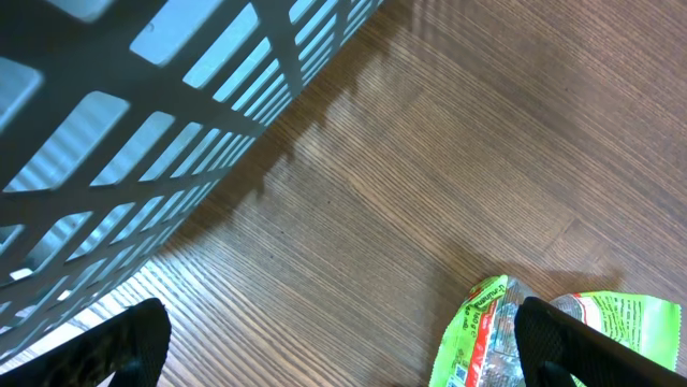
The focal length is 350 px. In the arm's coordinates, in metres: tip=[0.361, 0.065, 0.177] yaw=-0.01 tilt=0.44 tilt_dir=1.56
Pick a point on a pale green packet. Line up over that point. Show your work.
Pale green packet: at (636, 318)
Going straight down, the gripper lands at: (343, 232)
Gap right in the picture ≈ 0.226 m
Gap up in the picture ≈ -0.064 m
Picture right, in the arm's axes = (cos(yaw), sin(yaw)) = (cos(-0.01), sin(-0.01)) = (1.000, -0.010)
Picture up, in the arm's axes = (-sin(yaw), cos(yaw)) = (0.010, 1.000)
Move = gap right · picture right + gap up · picture up = 0.226 · (1.000, -0.010) + (-0.064) · (0.010, 1.000) = (0.225, -0.066) m
Goal = tip + move = (0.361, 0.065) + (0.225, -0.066) = (0.586, -0.001) m
Length of the move = √(0.225² + (-0.066)²) = 0.234 m
Already lined up (within 0.02 m)? 0.234 ≥ 0.02, so no
